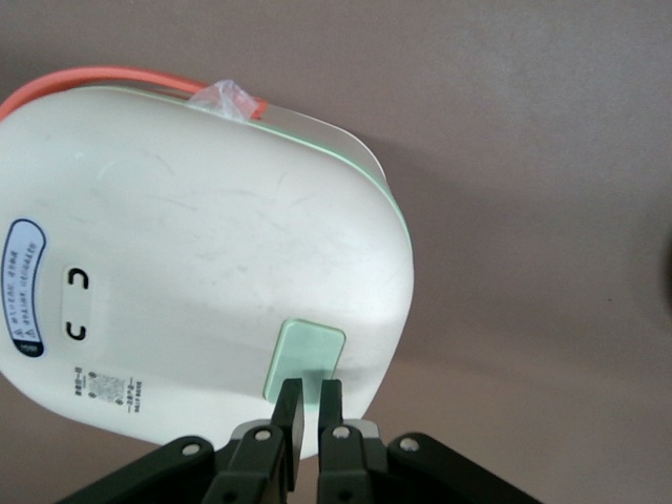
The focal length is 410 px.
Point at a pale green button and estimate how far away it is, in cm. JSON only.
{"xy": [309, 347], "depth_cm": 16.2}
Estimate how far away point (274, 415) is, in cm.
12.4
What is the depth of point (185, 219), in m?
0.145
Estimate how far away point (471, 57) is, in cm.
28.1
